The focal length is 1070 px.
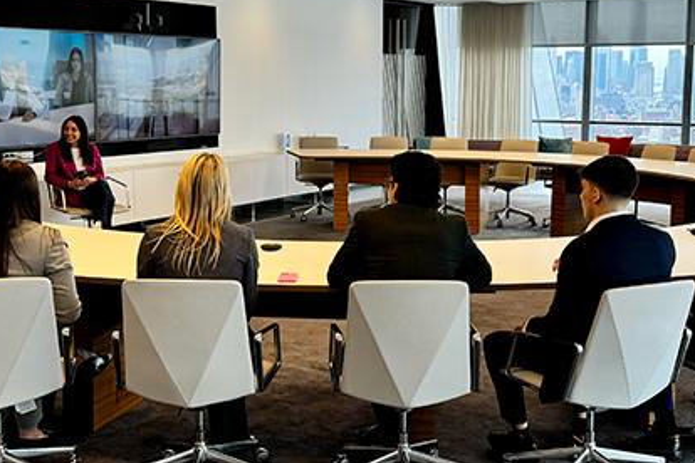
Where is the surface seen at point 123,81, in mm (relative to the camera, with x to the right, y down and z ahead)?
(-2227, -1495, 10794)

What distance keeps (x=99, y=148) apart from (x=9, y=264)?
6.70m

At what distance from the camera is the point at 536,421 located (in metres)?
4.99

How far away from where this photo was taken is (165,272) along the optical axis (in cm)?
409

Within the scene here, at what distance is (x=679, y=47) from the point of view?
15170mm

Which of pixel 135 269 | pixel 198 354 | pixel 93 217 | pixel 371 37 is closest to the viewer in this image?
pixel 198 354

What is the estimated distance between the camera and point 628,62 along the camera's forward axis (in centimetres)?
1566

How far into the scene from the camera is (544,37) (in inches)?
641

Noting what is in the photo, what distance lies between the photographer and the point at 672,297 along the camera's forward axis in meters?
3.78

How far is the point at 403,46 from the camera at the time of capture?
15.8m

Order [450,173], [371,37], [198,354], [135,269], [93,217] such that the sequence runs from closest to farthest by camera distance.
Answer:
1. [198,354]
2. [135,269]
3. [93,217]
4. [450,173]
5. [371,37]

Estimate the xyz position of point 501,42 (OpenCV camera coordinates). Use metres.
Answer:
(2.35, -2.88, 16.33)

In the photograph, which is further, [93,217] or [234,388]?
[93,217]

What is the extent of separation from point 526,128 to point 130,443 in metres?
12.6

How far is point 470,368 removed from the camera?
3.95 m

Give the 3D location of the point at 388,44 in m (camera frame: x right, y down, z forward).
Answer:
(0.60, -2.69, 15.47)

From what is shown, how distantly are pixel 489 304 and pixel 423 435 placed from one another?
2.93 metres

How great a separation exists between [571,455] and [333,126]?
33.0 feet

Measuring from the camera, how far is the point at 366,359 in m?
3.85

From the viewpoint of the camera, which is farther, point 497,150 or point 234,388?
point 497,150

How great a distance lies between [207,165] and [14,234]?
80cm

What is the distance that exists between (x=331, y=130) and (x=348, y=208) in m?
2.05

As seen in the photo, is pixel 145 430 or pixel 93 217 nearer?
pixel 145 430
